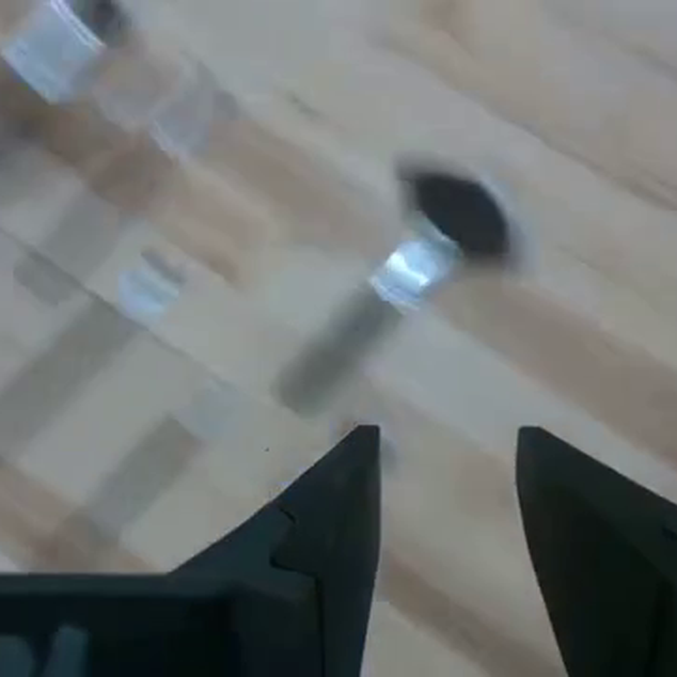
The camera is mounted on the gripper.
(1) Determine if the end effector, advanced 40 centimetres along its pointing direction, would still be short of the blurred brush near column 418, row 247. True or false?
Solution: False.
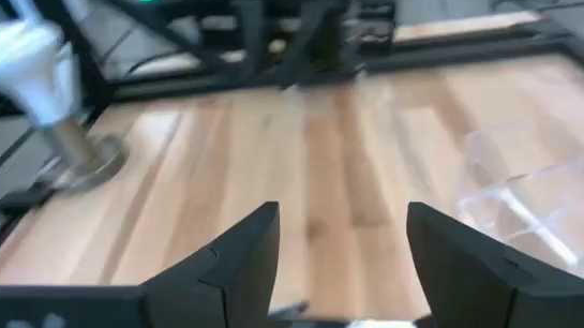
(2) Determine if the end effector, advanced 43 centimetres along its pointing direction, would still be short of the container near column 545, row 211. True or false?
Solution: False.
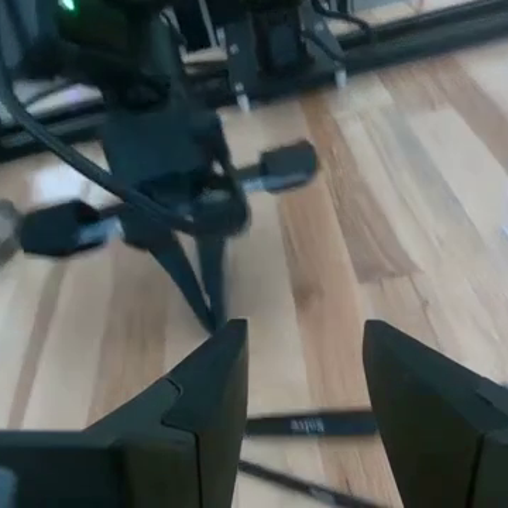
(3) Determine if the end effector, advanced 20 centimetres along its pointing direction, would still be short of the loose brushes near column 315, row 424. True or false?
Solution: False.
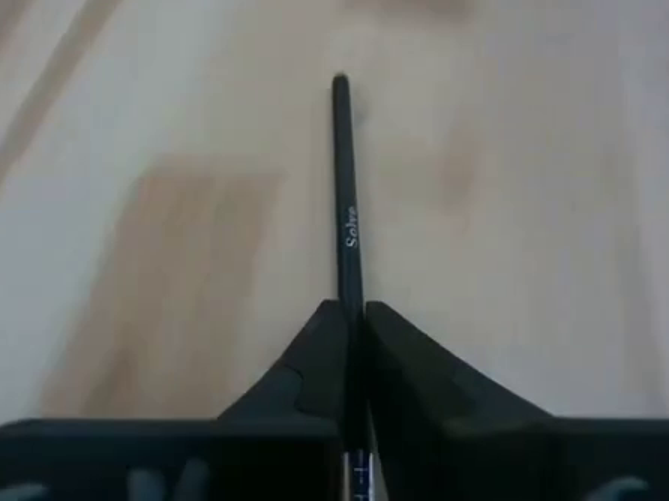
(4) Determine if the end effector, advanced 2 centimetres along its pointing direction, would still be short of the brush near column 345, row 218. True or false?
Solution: False.
